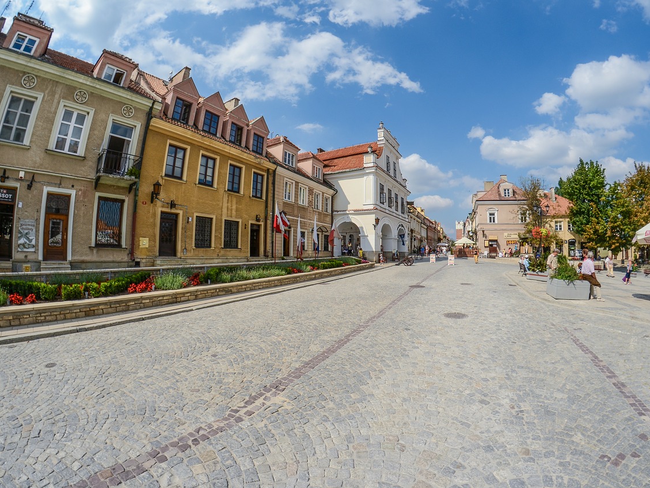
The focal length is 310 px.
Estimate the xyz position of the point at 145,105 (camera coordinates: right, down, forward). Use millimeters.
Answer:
(-8760, -6800, 15289)

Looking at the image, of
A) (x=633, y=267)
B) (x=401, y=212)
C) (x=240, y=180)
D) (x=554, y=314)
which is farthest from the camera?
(x=401, y=212)

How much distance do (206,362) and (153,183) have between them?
13.6 meters

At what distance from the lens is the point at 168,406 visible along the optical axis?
3911 mm

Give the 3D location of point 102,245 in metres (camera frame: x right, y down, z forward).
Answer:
(-10.07, 0.08, 14.18)

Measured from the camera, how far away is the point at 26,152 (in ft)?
41.0

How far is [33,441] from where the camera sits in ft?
10.5

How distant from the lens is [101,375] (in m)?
4.76

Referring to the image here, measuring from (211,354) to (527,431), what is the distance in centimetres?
488

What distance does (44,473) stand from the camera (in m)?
2.77

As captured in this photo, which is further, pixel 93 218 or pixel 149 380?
pixel 93 218

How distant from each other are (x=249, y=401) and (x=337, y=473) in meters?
1.67

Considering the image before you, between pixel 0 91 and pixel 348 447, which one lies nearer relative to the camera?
pixel 348 447

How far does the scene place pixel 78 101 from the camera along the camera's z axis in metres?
13.5

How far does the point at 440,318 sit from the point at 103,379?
752 centimetres

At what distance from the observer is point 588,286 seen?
11017 millimetres

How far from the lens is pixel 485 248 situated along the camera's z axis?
167ft

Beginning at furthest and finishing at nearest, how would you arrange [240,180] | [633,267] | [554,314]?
[633,267]
[240,180]
[554,314]

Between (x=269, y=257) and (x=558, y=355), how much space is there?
19.1m

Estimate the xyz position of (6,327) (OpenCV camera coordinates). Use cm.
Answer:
(-709, 186, 698)

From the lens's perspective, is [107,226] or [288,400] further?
[107,226]

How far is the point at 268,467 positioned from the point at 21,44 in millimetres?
18561

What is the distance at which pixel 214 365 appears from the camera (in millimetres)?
5197
